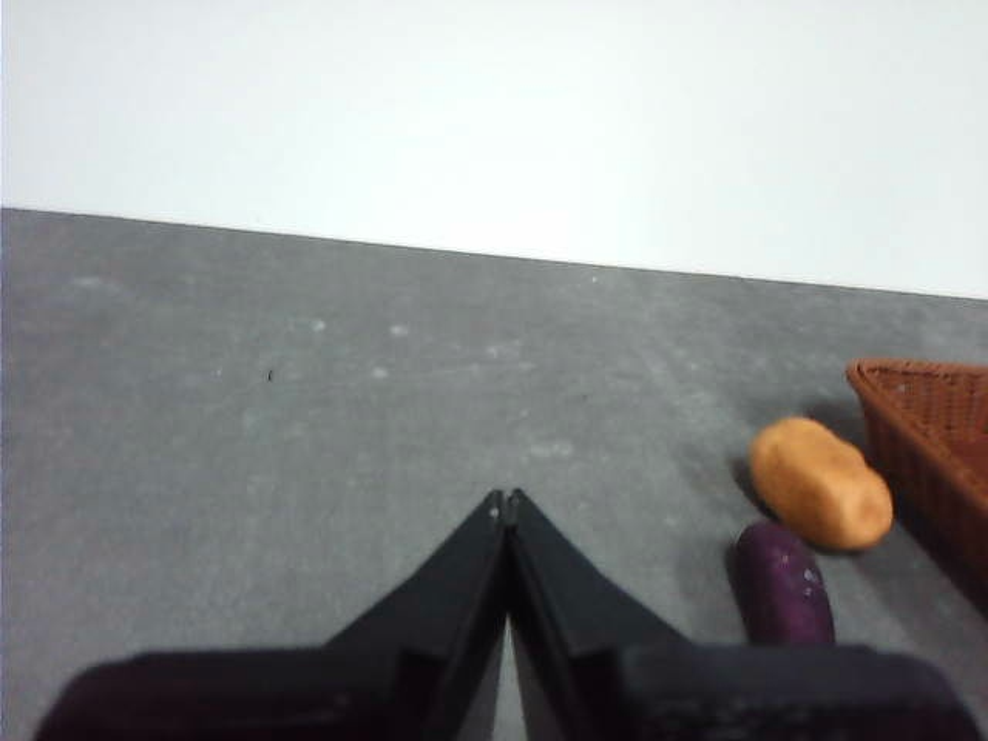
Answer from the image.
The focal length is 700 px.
Question: What 3D move, in the hand's own frame, puts the fingertips on the eggplant seen at column 780, row 590?
Answer: 5.3 in to the right / 5.9 in down / 6.8 in forward

Question: What depth does the camera see the brown wicker basket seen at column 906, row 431 at?
Answer: roughly 18.2 in

Question: How far forward until the jaws are level with the potato seen at column 814, row 479?
Answer: roughly 9.9 in

Question: Which direction, left or right, aligns the end effector with the potato seen at column 814, row 479?
Answer: right

Question: lateral offset of the brown wicker basket from the gripper fingers?
Answer: 10.3 in to the right

